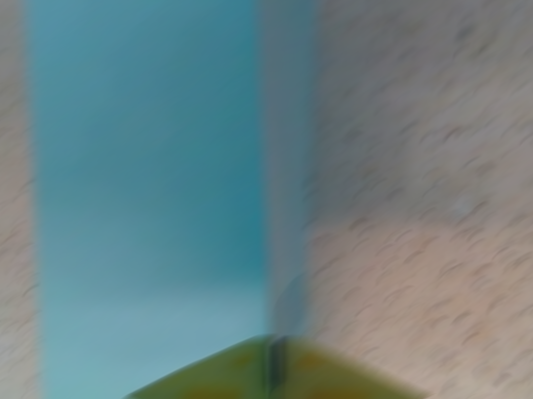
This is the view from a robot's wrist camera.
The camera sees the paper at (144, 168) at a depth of 8.2 inches.
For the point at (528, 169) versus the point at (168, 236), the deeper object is the point at (168, 236).
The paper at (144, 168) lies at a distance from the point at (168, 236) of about 1.4 inches.
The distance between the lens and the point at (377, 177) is 6.9 inches.
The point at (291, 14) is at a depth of 7.3 inches.
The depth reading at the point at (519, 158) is 6.1 inches.
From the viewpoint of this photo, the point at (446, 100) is 6.5 inches away.
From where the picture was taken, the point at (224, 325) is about 7.6 inches away.
